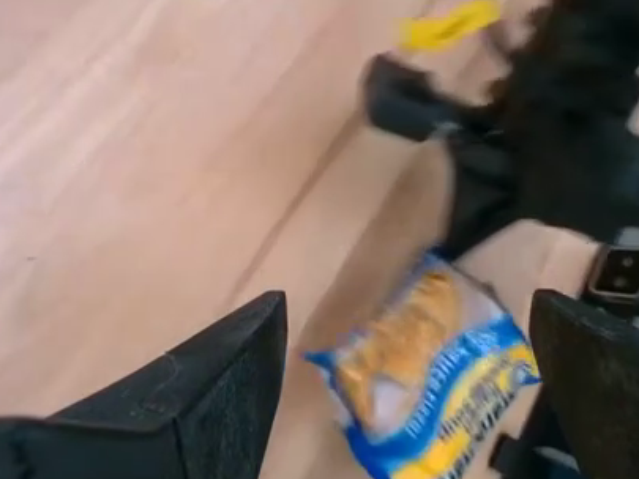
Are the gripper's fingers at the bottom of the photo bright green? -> No, they are black.
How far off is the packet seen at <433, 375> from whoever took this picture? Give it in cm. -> 27.1
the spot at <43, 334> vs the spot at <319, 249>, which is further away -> spot at <319, 249>
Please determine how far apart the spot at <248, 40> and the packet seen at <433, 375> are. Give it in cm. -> 21.1
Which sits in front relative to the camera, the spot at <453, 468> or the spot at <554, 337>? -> spot at <554, 337>
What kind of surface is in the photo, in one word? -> Table
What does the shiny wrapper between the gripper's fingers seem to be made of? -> Thin plastic film
